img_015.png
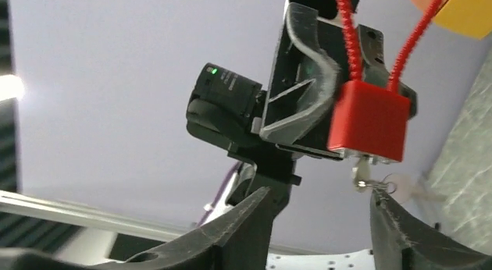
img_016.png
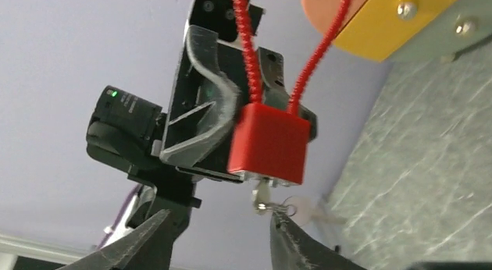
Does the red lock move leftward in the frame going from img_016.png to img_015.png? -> no
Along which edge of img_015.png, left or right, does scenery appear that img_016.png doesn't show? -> left
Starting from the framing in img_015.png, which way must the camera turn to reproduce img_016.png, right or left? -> right
